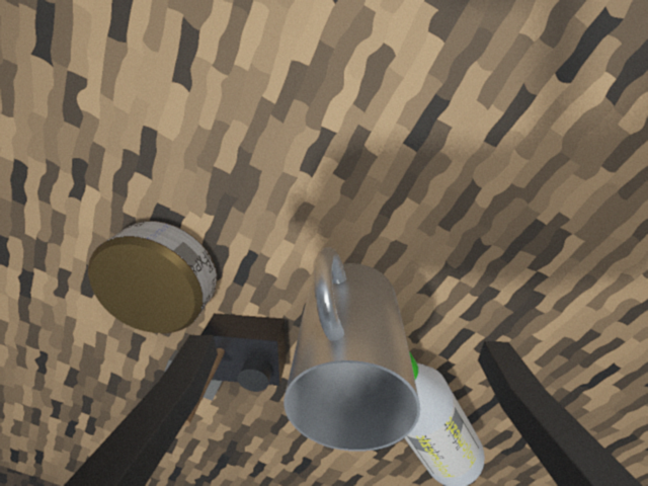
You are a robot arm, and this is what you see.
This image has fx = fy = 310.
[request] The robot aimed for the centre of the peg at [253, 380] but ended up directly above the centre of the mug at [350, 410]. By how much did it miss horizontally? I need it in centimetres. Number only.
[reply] 9.3
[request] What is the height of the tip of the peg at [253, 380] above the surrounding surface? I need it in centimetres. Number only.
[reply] 1.2
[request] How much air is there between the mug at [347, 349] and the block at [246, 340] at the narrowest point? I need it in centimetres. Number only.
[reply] 2.5
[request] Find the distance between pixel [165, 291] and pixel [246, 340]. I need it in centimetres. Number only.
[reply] 7.2
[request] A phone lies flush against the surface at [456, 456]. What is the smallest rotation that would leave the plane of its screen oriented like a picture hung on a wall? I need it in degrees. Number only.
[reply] 69
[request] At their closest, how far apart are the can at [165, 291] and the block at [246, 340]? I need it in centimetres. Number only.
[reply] 1.2
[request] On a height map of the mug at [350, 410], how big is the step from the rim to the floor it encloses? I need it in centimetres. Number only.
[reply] 9.3
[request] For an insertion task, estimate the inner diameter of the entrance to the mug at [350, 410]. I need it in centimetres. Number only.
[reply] 7.1
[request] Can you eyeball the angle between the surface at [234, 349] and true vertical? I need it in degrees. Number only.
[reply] 90
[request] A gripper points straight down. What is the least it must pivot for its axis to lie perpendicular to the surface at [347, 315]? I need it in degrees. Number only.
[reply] 90
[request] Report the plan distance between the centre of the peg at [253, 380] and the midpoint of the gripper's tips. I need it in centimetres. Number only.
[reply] 13.9
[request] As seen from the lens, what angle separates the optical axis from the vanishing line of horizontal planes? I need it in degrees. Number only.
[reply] 63
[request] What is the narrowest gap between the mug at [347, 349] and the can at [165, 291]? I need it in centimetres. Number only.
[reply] 7.4
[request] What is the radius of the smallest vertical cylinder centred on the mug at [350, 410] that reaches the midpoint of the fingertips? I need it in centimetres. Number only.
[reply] 6.5
